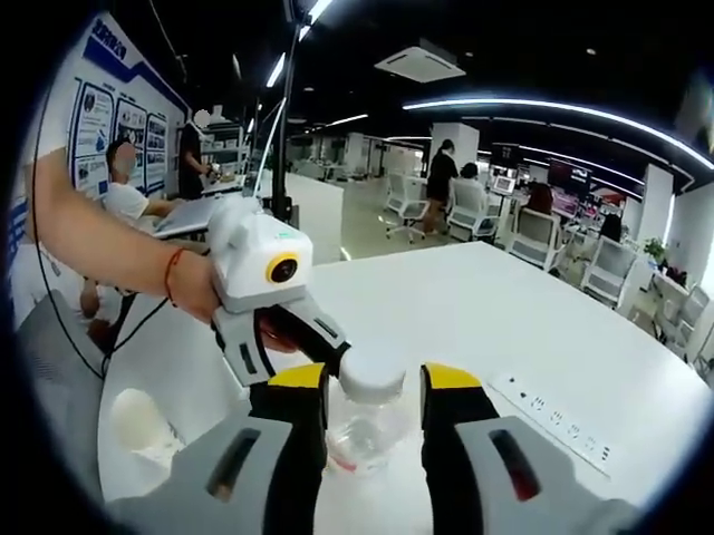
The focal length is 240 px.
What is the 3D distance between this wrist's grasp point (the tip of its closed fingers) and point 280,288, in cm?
9.7

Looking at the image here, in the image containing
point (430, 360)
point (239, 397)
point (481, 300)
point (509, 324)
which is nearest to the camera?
point (239, 397)

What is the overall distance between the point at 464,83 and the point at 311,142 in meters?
3.475

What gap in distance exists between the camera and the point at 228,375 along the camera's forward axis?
24.8 cm

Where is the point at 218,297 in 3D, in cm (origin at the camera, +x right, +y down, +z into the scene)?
(-13.0, 3.2, 17.0)

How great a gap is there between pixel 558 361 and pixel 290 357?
46.2 centimetres

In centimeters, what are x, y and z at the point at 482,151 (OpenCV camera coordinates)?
(281.6, -271.1, 497.1)

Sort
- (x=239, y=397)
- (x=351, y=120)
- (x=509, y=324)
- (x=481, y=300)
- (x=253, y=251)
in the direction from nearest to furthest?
(x=253, y=251) → (x=239, y=397) → (x=509, y=324) → (x=481, y=300) → (x=351, y=120)

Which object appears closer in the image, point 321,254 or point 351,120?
point 321,254

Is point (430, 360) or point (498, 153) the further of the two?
point (498, 153)

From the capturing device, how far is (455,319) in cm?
42.2

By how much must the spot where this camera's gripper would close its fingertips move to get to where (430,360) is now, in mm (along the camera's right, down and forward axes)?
(79, 97, 196)

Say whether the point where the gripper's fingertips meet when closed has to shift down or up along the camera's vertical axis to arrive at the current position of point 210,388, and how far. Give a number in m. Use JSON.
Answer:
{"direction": "down", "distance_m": 0.113}

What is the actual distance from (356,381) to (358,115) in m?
5.686

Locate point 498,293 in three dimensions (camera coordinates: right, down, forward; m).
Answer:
(0.321, 0.086, 0.525)

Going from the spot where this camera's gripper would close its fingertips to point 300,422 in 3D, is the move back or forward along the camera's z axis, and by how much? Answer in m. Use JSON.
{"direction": "back", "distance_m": 0.069}

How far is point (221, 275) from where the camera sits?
0.146 metres

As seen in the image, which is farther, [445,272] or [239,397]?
[445,272]

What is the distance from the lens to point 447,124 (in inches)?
184.96

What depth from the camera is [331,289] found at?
48.6cm

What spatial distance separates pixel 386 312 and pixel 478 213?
2565 mm

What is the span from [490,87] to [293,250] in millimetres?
4623

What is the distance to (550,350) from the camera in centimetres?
32.8

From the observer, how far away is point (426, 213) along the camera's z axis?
3.115 m

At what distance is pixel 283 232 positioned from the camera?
16.0 centimetres

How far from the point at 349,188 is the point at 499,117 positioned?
398.6 cm

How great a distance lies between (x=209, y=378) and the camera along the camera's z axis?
0.764 ft
